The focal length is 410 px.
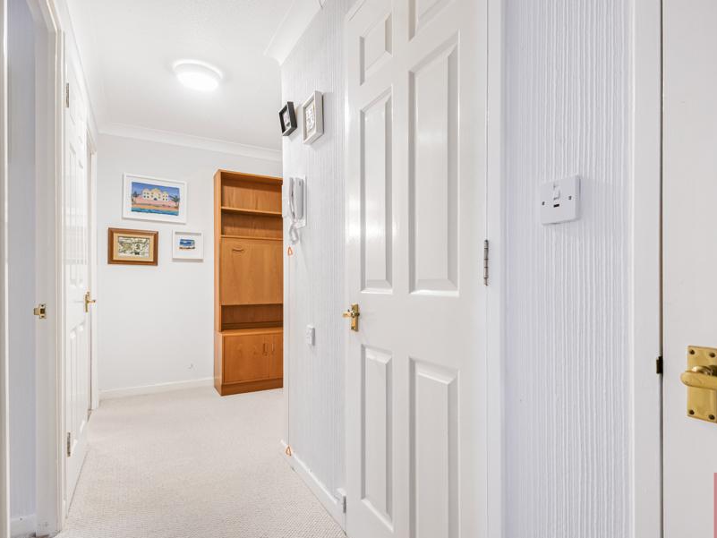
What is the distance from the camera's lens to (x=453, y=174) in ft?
3.90

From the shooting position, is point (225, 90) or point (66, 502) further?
point (225, 90)

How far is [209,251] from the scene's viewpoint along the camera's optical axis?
14.8 feet

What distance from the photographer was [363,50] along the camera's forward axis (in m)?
1.71

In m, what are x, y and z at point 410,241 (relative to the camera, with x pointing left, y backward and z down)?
(-0.18, -1.36, -0.09)

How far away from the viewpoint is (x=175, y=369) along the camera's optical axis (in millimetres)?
4305

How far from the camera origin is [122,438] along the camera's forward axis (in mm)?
2982

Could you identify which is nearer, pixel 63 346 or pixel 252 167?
pixel 63 346

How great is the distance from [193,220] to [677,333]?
14.6ft

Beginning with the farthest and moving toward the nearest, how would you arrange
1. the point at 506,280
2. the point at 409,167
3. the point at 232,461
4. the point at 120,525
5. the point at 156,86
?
the point at 156,86
the point at 232,461
the point at 120,525
the point at 409,167
the point at 506,280

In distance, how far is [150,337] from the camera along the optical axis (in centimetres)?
421

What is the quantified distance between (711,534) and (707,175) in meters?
0.58

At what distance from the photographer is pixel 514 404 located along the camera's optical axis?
976 mm

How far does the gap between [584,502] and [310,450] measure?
5.49 feet

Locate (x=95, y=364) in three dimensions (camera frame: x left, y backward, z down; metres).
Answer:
(2.32, -3.75, 0.86)

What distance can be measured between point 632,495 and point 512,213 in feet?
2.10

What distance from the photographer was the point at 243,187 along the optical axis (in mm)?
4486

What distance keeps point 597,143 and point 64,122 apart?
2.26 m

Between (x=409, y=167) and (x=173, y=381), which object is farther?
(x=173, y=381)

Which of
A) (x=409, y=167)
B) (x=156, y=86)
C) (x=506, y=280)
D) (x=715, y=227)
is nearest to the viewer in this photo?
(x=715, y=227)

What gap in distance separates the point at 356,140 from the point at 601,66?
104 cm

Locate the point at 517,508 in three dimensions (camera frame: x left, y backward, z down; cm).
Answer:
(-40, -97, 59)

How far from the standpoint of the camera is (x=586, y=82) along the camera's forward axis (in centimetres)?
83
